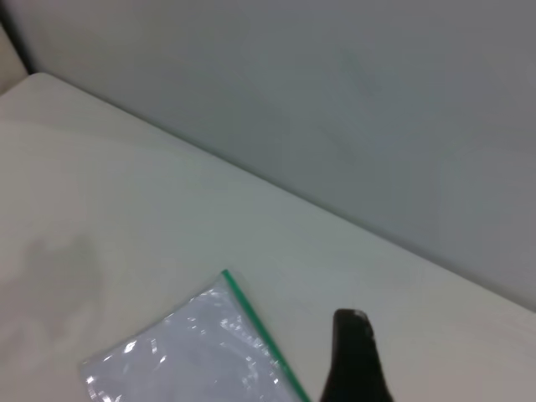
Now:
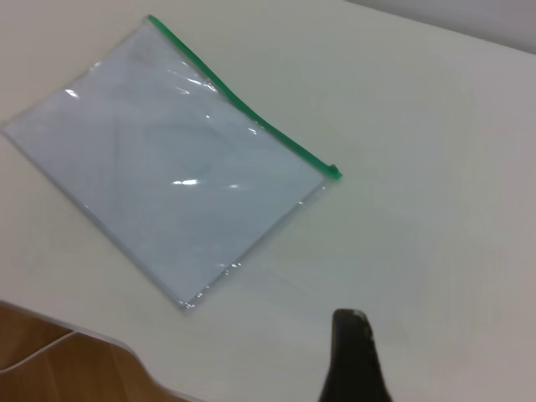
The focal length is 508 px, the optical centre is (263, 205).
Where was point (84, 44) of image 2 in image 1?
[161, 293]
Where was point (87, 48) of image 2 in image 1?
[163, 297]
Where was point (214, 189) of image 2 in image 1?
out of view
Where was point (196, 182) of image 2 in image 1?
out of view
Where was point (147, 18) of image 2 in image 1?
[222, 273]
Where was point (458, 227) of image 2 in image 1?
out of view
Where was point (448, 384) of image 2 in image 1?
out of view
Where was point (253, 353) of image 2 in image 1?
out of view
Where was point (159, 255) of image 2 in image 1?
out of view
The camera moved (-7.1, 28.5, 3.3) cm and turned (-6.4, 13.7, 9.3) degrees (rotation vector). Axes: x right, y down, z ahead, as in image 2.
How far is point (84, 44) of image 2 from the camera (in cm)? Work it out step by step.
Same point in image 1: (161, 293)
Lens distortion: small
Corrected for the turn = (161, 293) rotated by (6.4, -13.7, -9.3) degrees = (41, 266)
Shift in y = 266 - 44 = 222 px
Pixels from centre = 266 - 205 = 61 px
Depth = (focal length × move down - pixels from centre × move ahead) / shift = (508 × 28.5 - 61 × 3.3) / 222 = (14478 - 201.3) / 222 = 14276.7 / 222 = 64.3 cm
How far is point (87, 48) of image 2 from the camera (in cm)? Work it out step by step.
Same point in image 1: (163, 297)
Lens distortion: small
Corrected for the turn = (163, 297) rotated by (6.4, -13.7, -9.3) degrees = (44, 270)
Shift in y = 270 - 48 = 222 px
Pixels from centre = 270 - 205 = 65 px
Depth = (focal length × move down - pixels from centre × move ahead) / shift = (508 × 28.5 - 65 × 3.3) / 222 = (14478 - 214.5) / 222 = 14263.5 / 222 = 64.2 cm
